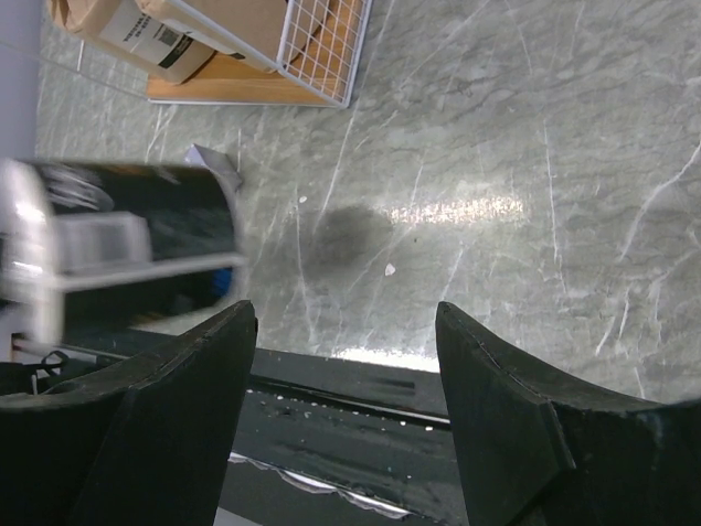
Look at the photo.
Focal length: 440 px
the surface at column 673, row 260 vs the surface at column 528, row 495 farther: surface at column 673, row 260
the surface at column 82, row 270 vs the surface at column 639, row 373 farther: surface at column 639, row 373
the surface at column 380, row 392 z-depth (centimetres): 33
